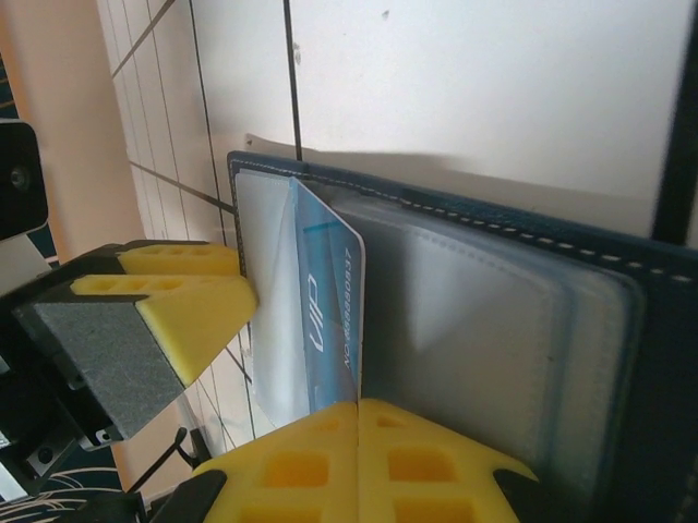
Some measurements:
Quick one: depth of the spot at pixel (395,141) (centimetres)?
9.0 cm

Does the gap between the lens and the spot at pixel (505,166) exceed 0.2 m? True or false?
false

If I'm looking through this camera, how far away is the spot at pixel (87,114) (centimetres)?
54.8 cm

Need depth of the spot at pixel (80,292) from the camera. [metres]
0.150 m

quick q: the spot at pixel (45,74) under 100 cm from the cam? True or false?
true

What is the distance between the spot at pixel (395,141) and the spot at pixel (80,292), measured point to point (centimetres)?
12.5 cm

